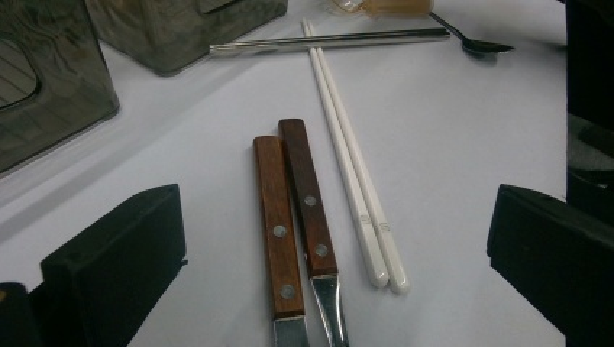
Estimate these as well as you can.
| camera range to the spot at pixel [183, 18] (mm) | 196 |
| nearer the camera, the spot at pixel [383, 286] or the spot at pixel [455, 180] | spot at pixel [383, 286] |
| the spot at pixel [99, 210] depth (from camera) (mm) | 147 |
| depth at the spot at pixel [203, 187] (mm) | 163 |
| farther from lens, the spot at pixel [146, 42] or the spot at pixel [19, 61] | spot at pixel [146, 42] |
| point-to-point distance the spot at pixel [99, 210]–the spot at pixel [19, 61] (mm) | 70 |
